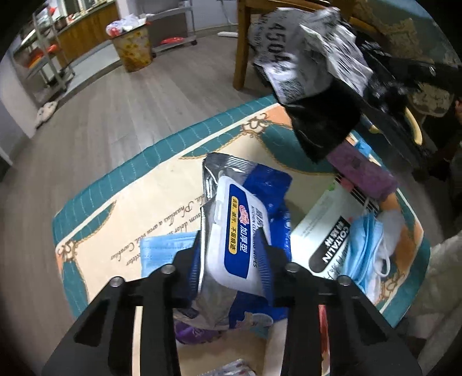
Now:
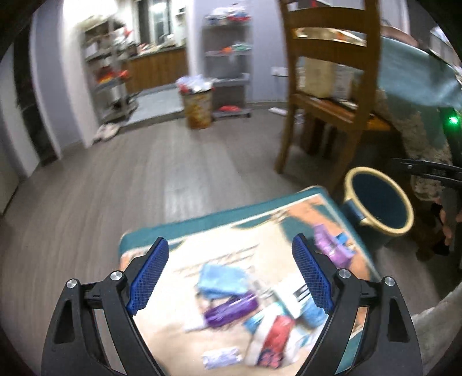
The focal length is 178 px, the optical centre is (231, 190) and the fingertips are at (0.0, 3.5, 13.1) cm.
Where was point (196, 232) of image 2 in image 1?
[131, 183]
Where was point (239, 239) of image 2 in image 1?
[198, 172]
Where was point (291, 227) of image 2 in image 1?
[278, 139]
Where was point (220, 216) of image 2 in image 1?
[161, 147]
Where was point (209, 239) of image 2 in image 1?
[151, 186]
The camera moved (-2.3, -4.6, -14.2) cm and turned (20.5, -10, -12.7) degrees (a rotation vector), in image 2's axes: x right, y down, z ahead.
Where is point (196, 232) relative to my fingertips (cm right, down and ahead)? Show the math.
Same point in image 1: (131, 183)
Lens distortion: too large to triangulate
Depth by eye ≈ 35.5 cm
Right of the camera ≈ -7.2 cm
Down from the camera ≈ 8.7 cm
Offset = (right, down, depth) - fingertips = (-7.2, 8.7, 35.5) - (0.0, 3.5, 13.1) = (-7.2, 5.2, 22.4) cm
Between the fingers? no
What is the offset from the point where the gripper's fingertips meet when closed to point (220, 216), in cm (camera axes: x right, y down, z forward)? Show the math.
Same point in image 1: (161, 147)
Lens distortion: too large to triangulate
Depth by eye ≈ 38.4 cm
Right of the camera = (x - centre x) * depth / focal length = (220 - 231) * 38.4 / 178 = -2.4 cm
Down from the camera = (y - centre y) * depth / focal length = (216 - 190) * 38.4 / 178 = 5.6 cm
Offset = (right, down, depth) - fingertips = (-2.4, 5.6, 38.4) - (0.0, 3.5, 13.1) = (-2.4, 2.1, 25.3) cm
Between the fingers? no
